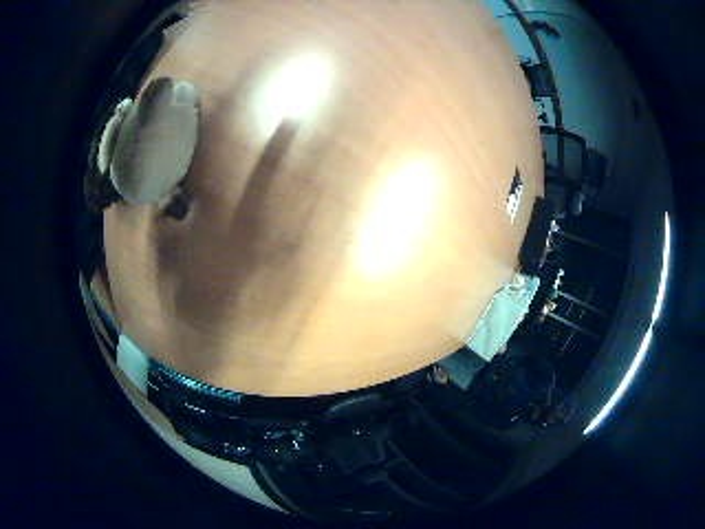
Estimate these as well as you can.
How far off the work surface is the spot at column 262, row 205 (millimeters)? Around 0 millimetres.
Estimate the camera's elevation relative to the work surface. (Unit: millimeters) Around 163 millimetres.
